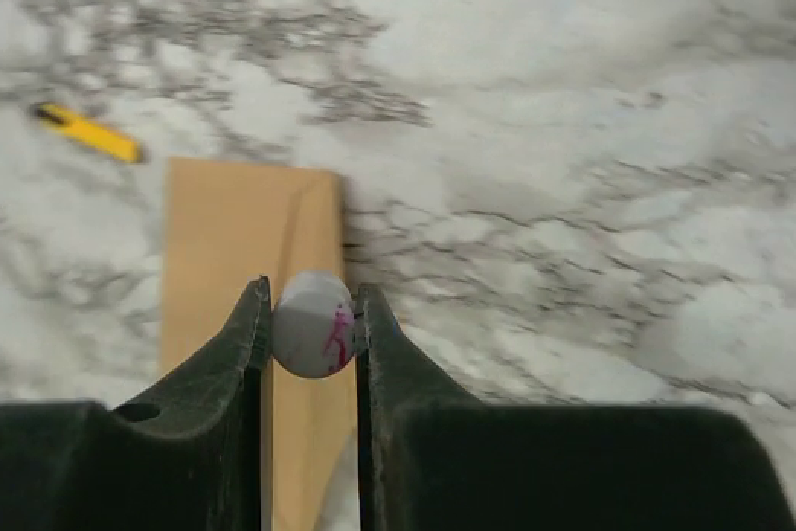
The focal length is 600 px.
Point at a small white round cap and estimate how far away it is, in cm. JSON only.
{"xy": [313, 324], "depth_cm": 13.6}
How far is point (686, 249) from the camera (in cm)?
25.8
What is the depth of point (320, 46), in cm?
32.9
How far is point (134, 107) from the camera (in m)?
0.389
